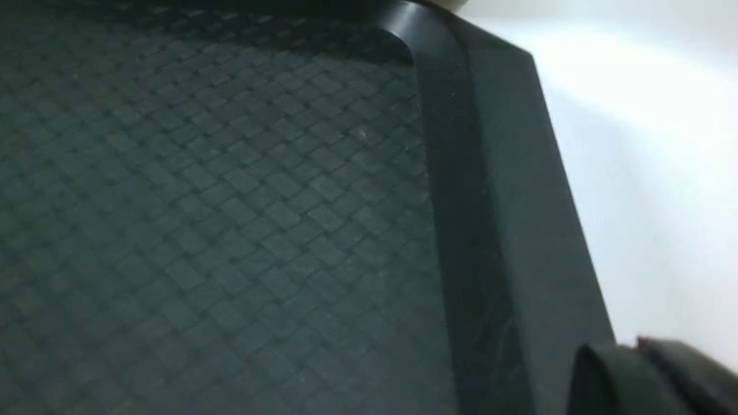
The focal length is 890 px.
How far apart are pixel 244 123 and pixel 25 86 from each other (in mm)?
84

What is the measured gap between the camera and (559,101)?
35.5cm

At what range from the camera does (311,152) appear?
0.314 meters

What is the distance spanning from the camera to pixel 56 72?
13.03 inches

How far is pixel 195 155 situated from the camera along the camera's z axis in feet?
1.005

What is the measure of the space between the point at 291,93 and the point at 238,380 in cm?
13.0

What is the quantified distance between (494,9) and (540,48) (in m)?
0.033

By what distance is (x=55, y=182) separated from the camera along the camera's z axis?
0.289 m

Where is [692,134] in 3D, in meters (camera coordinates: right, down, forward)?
(0.122, -0.028, 0.347)

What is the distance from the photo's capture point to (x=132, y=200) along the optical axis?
28.8cm

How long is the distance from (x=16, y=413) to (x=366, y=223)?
12.1 centimetres

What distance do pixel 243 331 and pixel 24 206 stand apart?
0.087 meters

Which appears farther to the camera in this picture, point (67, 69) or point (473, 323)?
point (67, 69)

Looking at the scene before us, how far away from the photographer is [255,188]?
298mm

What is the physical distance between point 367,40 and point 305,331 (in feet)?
0.499

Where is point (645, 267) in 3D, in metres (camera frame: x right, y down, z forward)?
(0.089, 0.019, 0.294)

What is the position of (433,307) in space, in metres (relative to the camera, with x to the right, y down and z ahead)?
(0.019, 0.030, 0.271)

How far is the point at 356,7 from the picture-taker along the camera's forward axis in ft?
1.226

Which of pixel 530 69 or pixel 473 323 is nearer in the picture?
pixel 473 323

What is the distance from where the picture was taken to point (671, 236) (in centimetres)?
30.6

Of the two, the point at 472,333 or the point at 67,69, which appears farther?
the point at 67,69
